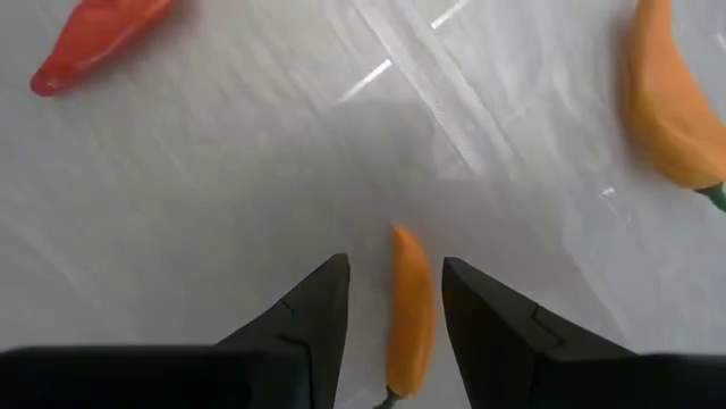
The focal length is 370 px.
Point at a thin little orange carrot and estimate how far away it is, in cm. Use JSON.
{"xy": [408, 309], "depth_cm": 11.4}
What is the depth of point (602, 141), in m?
0.112
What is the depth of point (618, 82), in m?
0.109
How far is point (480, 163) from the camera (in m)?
0.114
